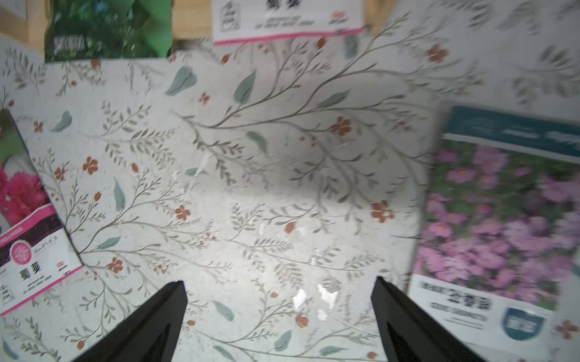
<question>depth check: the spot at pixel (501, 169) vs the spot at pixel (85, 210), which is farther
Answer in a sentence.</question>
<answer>Of the spot at pixel (501, 169) and the spot at pixel (85, 210), the one with the larger depth is the spot at pixel (85, 210).</answer>
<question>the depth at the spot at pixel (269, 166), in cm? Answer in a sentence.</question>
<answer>The spot at pixel (269, 166) appears at a camera distance of 19.0 cm.</answer>
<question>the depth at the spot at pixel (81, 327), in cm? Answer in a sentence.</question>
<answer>The distance from the camera to the spot at pixel (81, 327) is 21.5 cm.</answer>
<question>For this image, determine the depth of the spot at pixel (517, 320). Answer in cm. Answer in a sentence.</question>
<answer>The spot at pixel (517, 320) appears at a camera distance of 16.7 cm.</answer>
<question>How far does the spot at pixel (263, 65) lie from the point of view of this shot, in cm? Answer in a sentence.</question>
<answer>The distance from the camera to the spot at pixel (263, 65) is 18.8 cm.</answer>
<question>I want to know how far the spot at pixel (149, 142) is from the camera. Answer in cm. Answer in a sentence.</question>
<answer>The spot at pixel (149, 142) appears at a camera distance of 20.1 cm.</answer>
